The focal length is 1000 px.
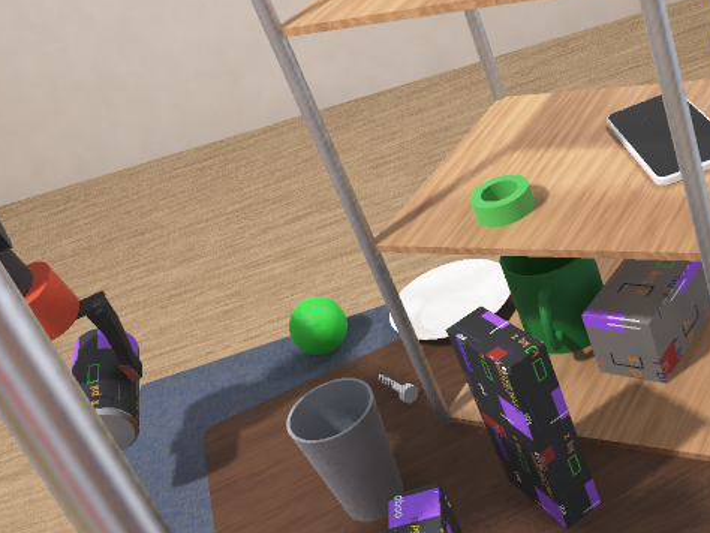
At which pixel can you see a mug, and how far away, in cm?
(553, 297), 94.3 cm

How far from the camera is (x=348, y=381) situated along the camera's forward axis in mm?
894

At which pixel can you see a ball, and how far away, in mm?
(318, 325), 1112 mm

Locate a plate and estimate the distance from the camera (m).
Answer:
(453,295), 1.144 m

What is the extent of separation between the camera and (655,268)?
0.917 metres

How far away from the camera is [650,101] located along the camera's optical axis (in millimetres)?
880

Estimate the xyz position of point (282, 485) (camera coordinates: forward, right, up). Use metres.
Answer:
(0.986, -0.071, -0.216)

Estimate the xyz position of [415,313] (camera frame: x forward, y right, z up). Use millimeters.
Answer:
(1136, 69, -54)

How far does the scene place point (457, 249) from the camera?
2.670 ft

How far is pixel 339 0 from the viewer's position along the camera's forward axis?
775 mm

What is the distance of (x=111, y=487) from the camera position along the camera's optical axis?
0.533 m

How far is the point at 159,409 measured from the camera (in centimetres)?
118.9

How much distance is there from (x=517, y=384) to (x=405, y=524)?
5.90 inches

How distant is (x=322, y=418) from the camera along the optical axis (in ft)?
2.986

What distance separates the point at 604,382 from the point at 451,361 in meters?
0.182
